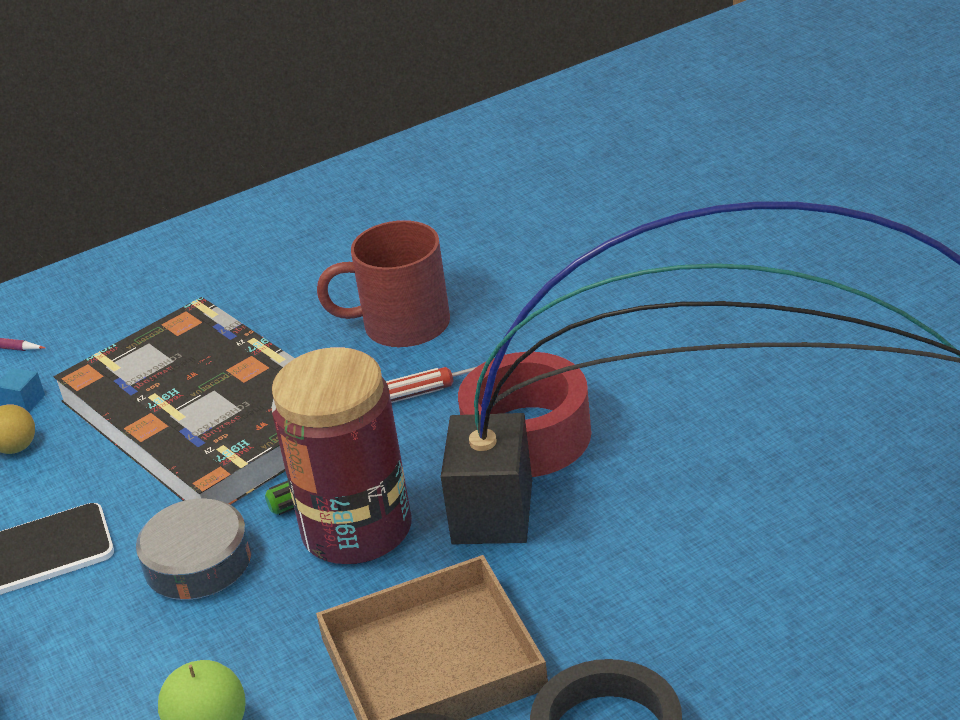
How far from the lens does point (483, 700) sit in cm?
113.8

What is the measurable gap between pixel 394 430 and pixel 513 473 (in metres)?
0.10

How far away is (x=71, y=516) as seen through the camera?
4.422 ft

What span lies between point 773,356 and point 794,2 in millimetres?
704

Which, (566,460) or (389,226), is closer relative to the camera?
(566,460)

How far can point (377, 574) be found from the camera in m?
1.27

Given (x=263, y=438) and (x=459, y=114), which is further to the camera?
(x=459, y=114)

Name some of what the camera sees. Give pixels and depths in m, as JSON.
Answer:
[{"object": "mug", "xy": [395, 292], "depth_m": 1.465}, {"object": "tray", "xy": [433, 647], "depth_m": 1.195}]

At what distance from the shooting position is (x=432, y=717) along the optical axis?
1084mm

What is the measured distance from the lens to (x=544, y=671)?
45.06 inches

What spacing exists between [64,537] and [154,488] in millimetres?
88

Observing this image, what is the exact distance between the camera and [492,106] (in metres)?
1.85

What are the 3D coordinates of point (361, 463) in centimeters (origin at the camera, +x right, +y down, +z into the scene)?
(-8.7, 7.6, 121.7)

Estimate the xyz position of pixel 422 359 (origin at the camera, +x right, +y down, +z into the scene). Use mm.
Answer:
(-52, 0, 1483)

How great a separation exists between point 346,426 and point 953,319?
1.885ft

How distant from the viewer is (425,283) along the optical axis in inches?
57.87

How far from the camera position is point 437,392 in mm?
1442
